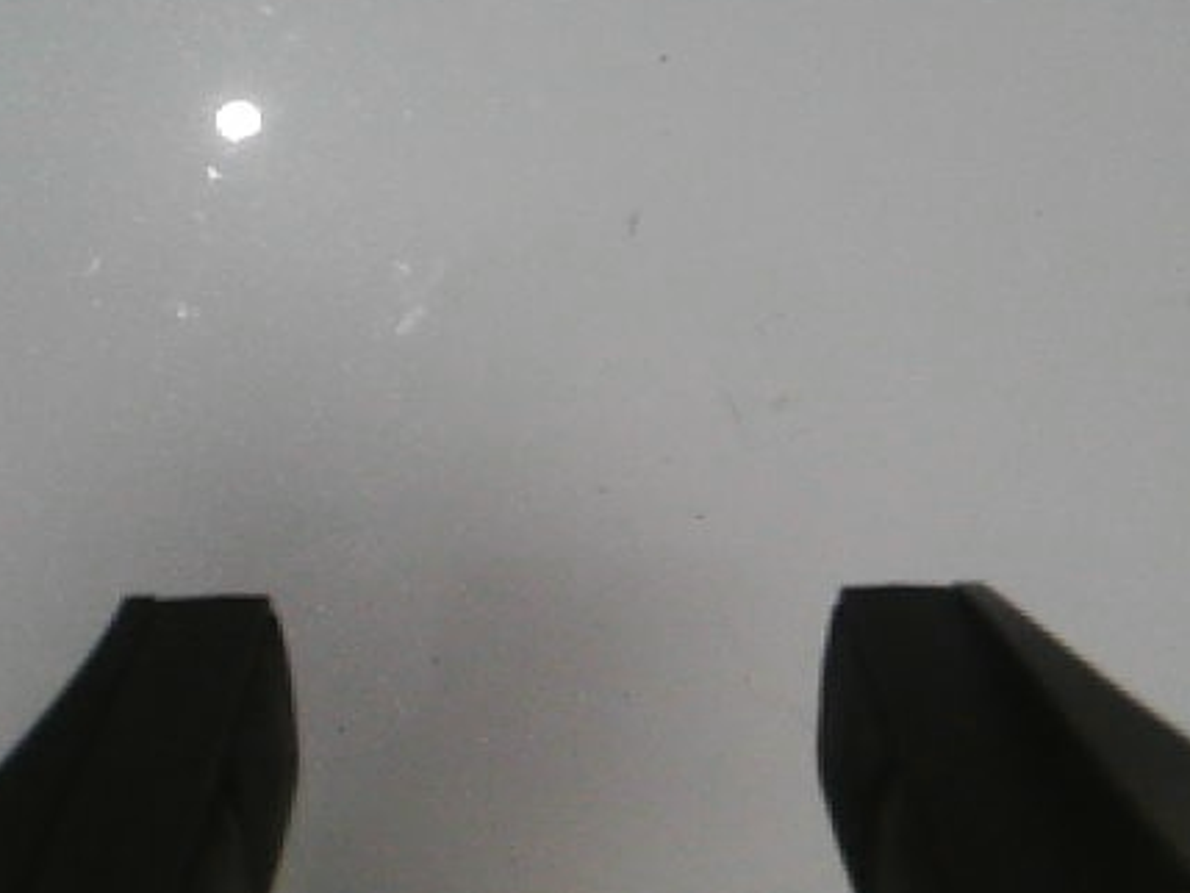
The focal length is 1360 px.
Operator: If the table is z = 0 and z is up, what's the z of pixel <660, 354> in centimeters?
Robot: 0.0
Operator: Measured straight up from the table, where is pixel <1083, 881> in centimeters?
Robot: 24.2
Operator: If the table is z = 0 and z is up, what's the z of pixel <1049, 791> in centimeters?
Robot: 23.7
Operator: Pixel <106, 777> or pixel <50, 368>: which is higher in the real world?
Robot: pixel <106, 777>
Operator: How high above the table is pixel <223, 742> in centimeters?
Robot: 23.2
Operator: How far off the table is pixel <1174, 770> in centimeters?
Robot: 24.2
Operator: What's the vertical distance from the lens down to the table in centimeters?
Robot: 32.8
